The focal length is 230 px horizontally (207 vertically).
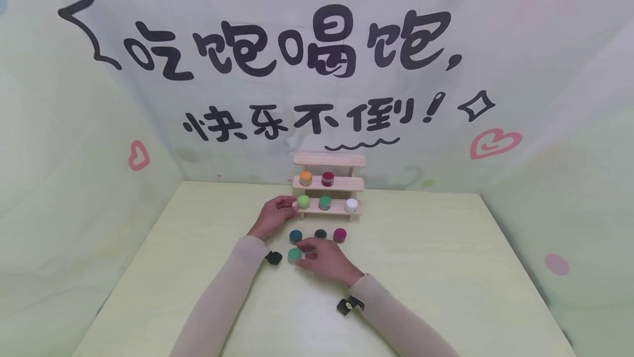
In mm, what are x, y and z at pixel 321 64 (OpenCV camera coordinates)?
(7, -245, 453)

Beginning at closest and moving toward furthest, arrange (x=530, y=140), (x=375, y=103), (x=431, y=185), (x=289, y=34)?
(x=289, y=34), (x=375, y=103), (x=530, y=140), (x=431, y=185)

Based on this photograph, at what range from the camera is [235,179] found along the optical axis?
0.757m

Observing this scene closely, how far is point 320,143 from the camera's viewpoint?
632 millimetres

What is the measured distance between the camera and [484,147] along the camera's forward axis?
593 mm

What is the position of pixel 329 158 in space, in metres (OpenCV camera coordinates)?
(0.030, -0.059, 0.630)

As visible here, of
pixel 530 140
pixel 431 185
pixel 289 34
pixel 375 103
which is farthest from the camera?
pixel 431 185

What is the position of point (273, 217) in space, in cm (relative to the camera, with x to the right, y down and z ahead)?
(-11.2, 11.2, 57.4)

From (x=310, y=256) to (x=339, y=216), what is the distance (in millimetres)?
161

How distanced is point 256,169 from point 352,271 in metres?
0.433

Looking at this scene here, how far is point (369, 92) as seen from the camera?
1.629 feet

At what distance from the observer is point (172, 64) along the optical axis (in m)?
0.452

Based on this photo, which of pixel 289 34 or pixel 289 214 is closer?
pixel 289 34

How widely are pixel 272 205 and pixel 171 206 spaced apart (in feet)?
1.039

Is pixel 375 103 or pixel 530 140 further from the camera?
pixel 530 140

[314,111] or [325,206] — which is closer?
[314,111]

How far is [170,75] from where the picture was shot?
0.471 m

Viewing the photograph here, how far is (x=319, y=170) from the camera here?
0.719 m

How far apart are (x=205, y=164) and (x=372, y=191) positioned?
20.83 inches

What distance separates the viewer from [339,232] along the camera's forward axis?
0.611 metres

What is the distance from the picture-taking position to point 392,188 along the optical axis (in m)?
0.738

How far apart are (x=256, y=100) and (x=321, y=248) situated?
1.313 ft

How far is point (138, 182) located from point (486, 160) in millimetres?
908
